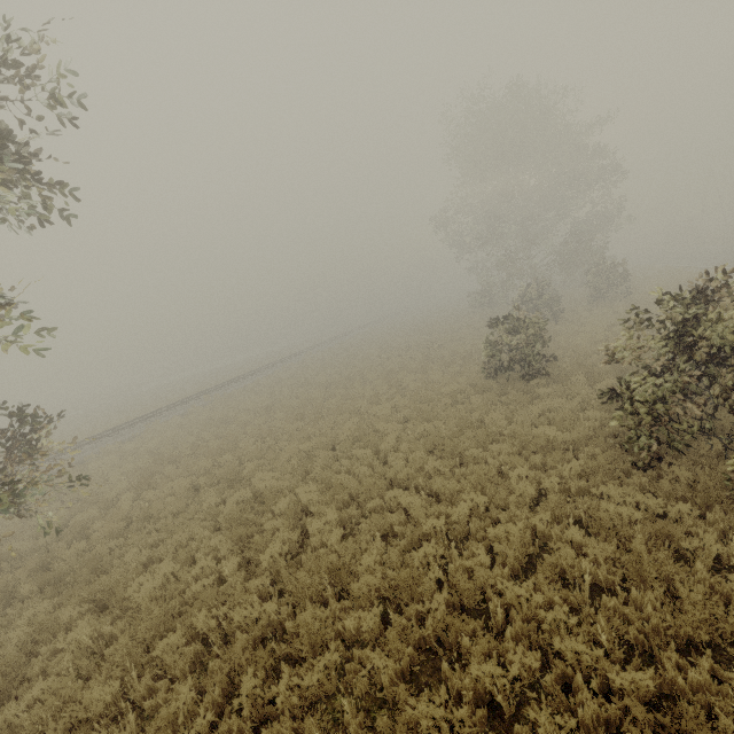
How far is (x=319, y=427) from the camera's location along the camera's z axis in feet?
50.8

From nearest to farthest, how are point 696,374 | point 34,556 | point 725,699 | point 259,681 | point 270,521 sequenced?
point 725,699 < point 259,681 < point 696,374 < point 270,521 < point 34,556

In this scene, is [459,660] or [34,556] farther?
[34,556]

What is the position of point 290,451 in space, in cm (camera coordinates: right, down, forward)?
(-270, 299, 1300)

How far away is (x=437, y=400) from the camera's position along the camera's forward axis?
14.7 m

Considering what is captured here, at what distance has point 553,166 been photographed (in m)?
33.4

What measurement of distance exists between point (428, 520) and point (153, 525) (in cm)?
823

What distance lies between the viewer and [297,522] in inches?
354

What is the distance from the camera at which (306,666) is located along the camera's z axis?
5.27 m

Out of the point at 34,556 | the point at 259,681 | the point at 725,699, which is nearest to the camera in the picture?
the point at 725,699

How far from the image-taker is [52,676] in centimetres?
612

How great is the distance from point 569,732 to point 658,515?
4170mm

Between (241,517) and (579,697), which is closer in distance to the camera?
(579,697)

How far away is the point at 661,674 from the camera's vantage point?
4.24 metres

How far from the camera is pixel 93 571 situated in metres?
8.95

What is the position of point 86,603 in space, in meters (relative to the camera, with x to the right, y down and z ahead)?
(-5.85, 4.94, 7.66)

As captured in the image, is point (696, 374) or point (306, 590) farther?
point (696, 374)

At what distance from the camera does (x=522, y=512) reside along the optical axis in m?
7.09
